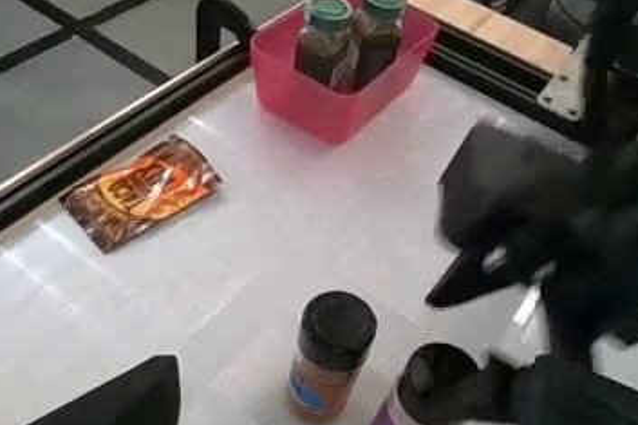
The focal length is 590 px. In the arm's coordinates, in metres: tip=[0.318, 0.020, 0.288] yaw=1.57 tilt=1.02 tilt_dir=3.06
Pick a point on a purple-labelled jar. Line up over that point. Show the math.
Purple-labelled jar: at (414, 413)
Where the gripper would land: below the image
Offset right in the image ≈ 0.073 m
Offset up in the image ≈ 0.091 m
Image right, in the arm's axes = (cos(yaw), sin(yaw)) = (cos(1.57), sin(1.57)) = (0.001, 1.000)
Image up, in the arm's axes = (-sin(yaw), cos(yaw)) = (-1.000, 0.001)
Move = offset right × image right + offset up × image up = 0.073 × (0.001, 1.000) + 0.091 × (-1.000, 0.001) = (-0.091, 0.073) m
Goal = tip + move = (0.318, 0.020) + (-0.091, 0.073) = (0.227, 0.093) m
Length of the move = √((-0.091)² + 0.073²) = 0.117 m
Lined up before moving (within 0.02 m)? 0.117 ≥ 0.02, so no
